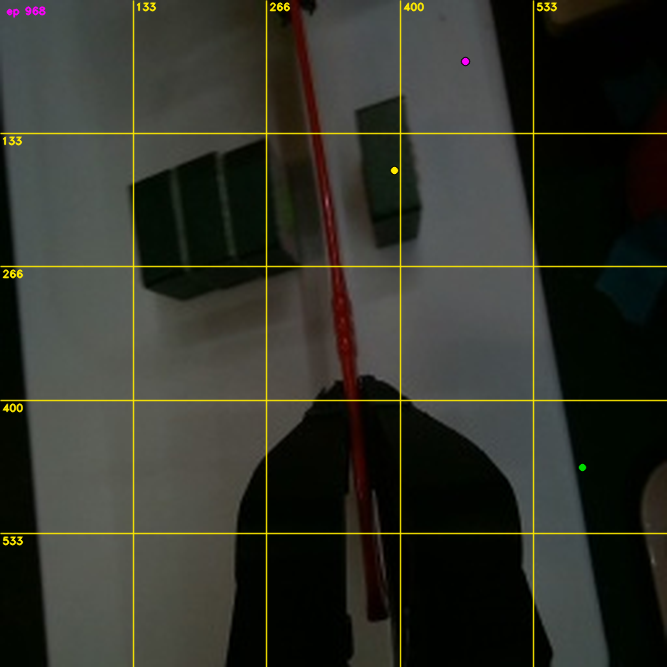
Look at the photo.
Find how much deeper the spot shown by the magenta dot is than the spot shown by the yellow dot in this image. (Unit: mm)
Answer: 43
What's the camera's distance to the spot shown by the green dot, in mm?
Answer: 177
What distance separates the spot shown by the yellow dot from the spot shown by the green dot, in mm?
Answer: 127
